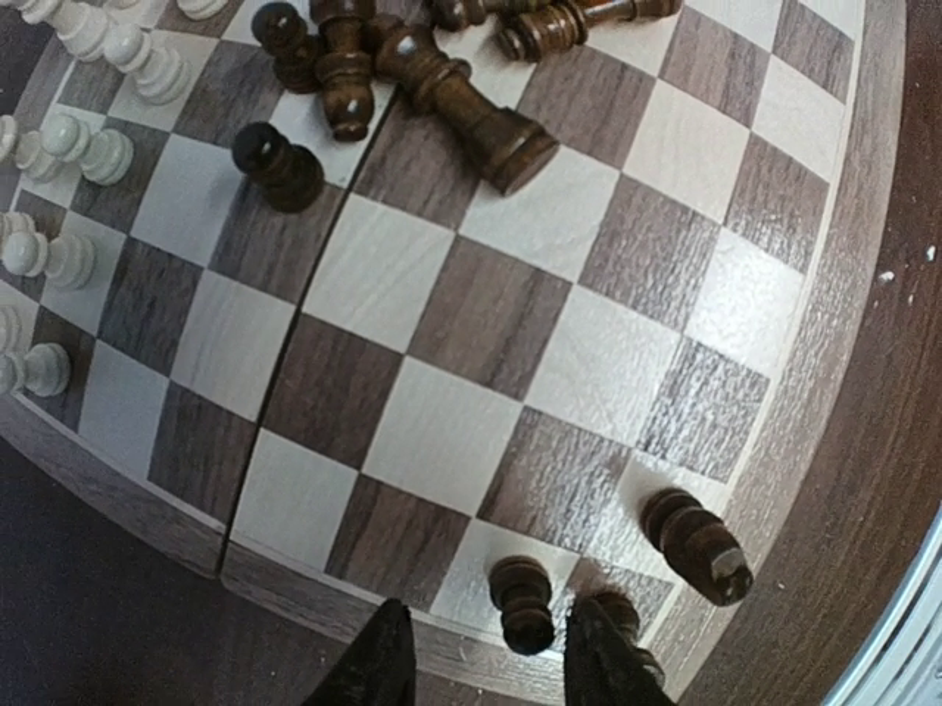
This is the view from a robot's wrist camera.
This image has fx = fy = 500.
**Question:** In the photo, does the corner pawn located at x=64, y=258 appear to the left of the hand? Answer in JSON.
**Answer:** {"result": true}

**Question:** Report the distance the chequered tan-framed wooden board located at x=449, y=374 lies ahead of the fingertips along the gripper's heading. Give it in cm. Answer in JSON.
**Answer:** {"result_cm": 4.0}

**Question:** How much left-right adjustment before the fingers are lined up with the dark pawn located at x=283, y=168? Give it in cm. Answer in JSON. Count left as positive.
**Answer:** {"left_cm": 4.3}

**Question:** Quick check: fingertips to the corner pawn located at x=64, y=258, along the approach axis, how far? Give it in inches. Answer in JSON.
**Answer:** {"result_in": 1.5}

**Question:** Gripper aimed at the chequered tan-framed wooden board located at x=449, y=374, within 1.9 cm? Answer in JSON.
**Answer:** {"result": false}

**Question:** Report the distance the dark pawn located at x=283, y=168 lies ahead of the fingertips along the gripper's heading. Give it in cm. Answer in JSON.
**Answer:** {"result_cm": 3.6}

